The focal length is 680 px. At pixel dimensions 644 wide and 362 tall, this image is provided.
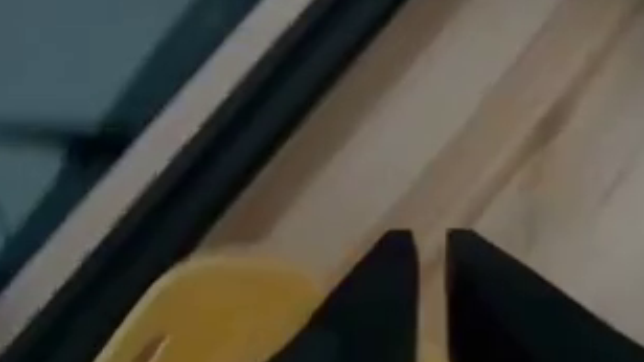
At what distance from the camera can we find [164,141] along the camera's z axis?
221 millimetres

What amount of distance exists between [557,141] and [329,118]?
2.98 inches

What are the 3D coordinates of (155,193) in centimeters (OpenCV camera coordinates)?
(-5.2, 0.4, 21.7)

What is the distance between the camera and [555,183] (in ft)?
0.701

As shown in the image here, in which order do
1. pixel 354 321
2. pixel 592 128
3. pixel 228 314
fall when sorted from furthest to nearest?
pixel 592 128
pixel 228 314
pixel 354 321

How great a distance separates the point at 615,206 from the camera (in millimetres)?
209

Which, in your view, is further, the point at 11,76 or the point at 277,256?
the point at 11,76

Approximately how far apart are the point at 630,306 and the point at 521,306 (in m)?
0.148

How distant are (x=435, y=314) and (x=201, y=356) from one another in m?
0.072

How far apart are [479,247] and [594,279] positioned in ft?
0.423

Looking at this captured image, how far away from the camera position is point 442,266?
0.215 meters

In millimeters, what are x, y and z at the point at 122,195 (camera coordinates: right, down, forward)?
(-63, 4, 221)

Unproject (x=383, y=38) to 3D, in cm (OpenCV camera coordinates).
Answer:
(2.2, -4.9, 23.2)

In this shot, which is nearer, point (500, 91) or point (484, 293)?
point (484, 293)

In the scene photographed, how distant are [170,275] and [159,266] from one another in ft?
0.159

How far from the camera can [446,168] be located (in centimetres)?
22.0

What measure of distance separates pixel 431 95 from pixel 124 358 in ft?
0.407

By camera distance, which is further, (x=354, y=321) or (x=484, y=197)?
(x=484, y=197)

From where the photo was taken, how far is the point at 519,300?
7.8cm

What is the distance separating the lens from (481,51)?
8.87 inches

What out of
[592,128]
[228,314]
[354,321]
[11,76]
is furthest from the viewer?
[11,76]

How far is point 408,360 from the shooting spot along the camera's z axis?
69 mm

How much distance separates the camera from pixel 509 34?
22.5cm
